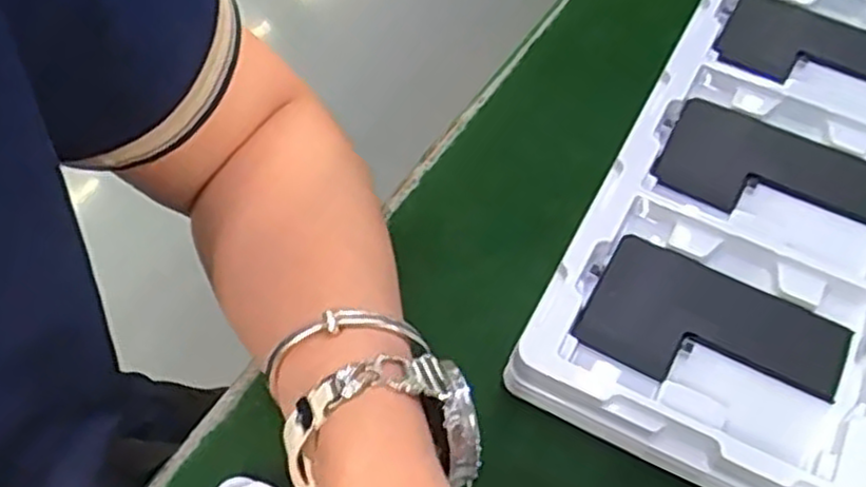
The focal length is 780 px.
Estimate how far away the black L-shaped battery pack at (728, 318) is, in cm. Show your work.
Endpoints: (593, 288), (835, 394)
True size ≈ 11.4 cm
Size in pixels = √((835 - 593)² + (394 - 288)²) = 264 px
Distance = focal length × true size / size in pixels = 780 × 11.4 / 264 = 33.7 cm
